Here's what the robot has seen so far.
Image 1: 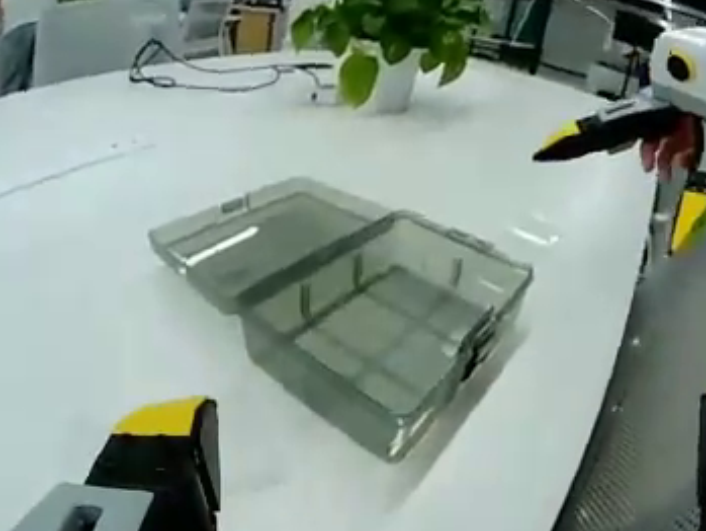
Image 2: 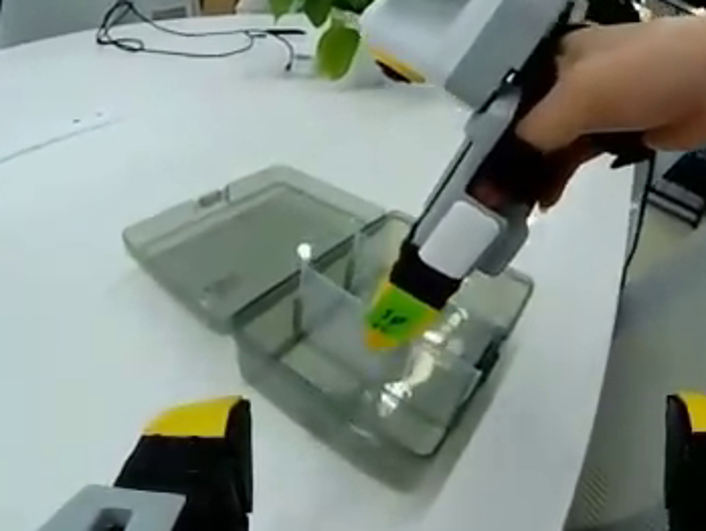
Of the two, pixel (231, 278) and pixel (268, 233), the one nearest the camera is pixel (231, 278).
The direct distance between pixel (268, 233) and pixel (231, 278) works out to 5.8 cm.
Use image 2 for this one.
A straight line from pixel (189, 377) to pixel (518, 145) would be 20.9 cm long.
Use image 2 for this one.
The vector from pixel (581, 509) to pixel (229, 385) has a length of 21.6 cm.
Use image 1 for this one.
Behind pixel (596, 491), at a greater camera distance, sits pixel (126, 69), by 80.1 cm.
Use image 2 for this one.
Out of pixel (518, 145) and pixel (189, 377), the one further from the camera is pixel (189, 377).
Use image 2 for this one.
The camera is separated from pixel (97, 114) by 45.6 cm.
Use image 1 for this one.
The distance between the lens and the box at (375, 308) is 30.5 cm.
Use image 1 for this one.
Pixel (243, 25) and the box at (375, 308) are 470.0 cm apart.
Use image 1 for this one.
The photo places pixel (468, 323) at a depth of 29.6 cm.
